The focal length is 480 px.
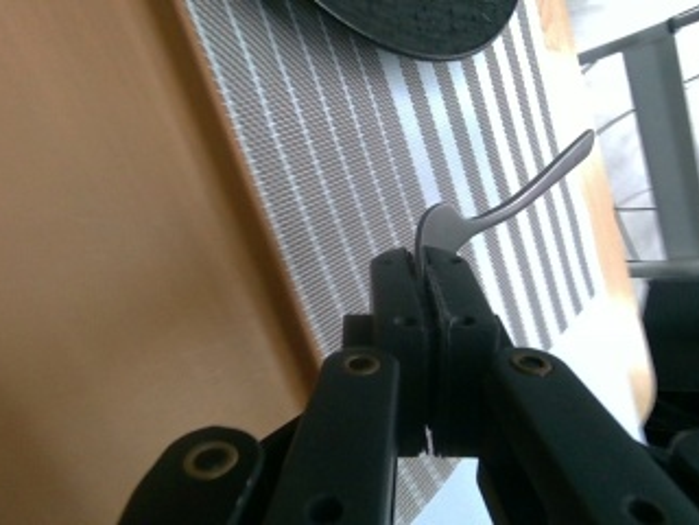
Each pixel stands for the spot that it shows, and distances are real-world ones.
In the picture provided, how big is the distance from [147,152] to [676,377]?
1.677 m

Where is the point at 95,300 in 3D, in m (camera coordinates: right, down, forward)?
(-0.064, 0.010, 0.123)

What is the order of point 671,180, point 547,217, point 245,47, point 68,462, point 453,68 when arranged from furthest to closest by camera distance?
point 671,180, point 547,217, point 453,68, point 245,47, point 68,462

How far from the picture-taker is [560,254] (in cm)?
28.9

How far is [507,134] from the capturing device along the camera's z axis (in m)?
0.253

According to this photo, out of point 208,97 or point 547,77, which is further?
point 547,77

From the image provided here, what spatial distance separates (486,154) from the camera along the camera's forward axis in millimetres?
240

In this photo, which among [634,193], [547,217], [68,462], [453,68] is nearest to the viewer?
[68,462]

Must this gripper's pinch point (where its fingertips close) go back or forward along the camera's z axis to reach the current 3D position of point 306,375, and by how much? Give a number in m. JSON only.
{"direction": "forward", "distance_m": 0.045}

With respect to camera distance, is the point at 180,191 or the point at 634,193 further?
the point at 634,193

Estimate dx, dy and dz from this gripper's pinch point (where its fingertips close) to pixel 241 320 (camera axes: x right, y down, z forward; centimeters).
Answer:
(-4.7, 1.1, 3.5)

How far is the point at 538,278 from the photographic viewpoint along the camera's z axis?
27.0 centimetres

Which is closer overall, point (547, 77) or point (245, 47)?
point (245, 47)

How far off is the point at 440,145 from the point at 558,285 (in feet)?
0.427

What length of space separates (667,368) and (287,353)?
1.642m

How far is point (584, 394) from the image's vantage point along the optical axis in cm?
6.4

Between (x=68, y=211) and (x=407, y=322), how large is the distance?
9.0 centimetres

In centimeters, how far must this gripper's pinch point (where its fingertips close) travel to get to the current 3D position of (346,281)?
6.9

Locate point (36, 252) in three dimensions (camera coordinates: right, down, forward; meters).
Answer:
(-0.074, -0.002, 0.115)

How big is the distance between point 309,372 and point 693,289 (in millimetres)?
1862

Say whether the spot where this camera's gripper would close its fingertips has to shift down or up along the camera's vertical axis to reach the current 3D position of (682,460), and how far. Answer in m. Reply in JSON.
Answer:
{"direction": "down", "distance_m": 0.017}

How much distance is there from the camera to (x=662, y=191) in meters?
1.461

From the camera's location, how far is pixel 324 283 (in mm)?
172

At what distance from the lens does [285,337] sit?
0.155 meters

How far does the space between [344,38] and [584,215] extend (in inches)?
8.44

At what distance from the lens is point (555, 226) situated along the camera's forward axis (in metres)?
0.286

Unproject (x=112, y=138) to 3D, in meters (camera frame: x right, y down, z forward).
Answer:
(-0.062, -0.032, 0.126)
